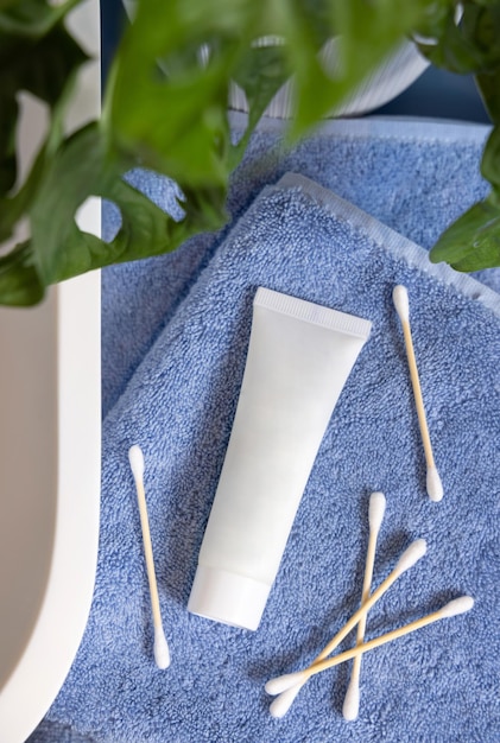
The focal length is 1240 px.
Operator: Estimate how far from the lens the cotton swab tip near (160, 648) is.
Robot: 39.7 centimeters
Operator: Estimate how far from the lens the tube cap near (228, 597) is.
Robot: 38.2 centimeters
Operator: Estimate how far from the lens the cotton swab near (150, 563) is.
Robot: 39.6 centimeters
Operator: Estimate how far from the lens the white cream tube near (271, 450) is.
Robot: 38.8 centimeters
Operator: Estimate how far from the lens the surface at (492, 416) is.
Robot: 40.7 centimeters
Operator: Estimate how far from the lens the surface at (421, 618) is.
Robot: 40.1 centimeters
